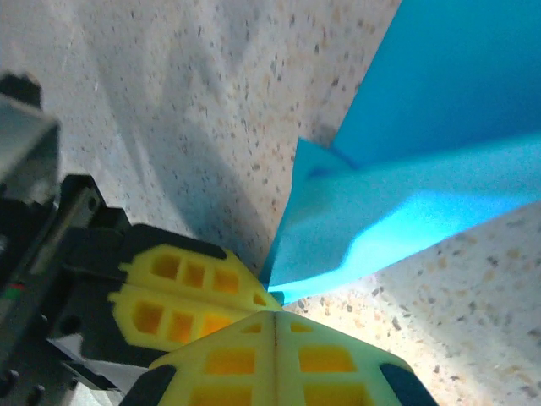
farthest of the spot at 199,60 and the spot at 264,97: the spot at 199,60
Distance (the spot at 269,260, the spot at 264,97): 6.8 centimetres
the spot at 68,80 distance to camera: 28.5 centimetres
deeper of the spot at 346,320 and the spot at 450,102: the spot at 346,320
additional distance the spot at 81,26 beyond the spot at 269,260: 11.6 centimetres
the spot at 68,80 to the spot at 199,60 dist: 18.9 centimetres
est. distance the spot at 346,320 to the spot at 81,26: 28.9 centimetres
